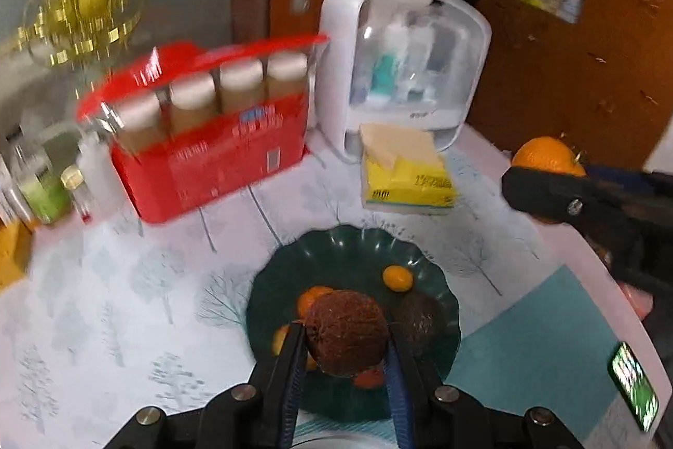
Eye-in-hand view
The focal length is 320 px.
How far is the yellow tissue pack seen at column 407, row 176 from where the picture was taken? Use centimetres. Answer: 43.6 centimetres
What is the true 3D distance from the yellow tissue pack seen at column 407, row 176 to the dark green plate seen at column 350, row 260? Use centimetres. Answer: 14.6 centimetres
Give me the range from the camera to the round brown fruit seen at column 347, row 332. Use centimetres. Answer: 10.3 centimetres
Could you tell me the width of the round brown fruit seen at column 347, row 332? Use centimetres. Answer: 2.8 centimetres
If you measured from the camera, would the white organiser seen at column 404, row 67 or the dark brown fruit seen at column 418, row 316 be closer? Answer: the dark brown fruit
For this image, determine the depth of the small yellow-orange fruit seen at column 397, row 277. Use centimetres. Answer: 36.8 centimetres
